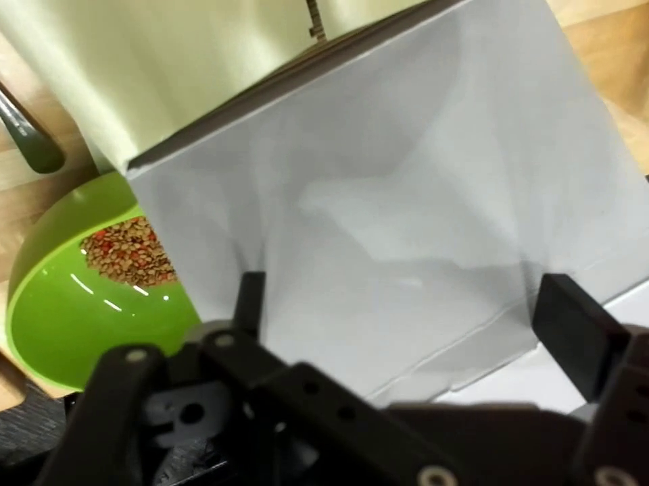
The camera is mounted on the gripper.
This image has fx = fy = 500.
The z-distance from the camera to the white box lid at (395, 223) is 166 millimeters.
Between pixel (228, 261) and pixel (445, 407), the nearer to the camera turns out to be pixel (445, 407).
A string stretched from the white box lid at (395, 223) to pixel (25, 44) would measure 116 millimeters.
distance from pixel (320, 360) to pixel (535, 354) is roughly 72 millimeters
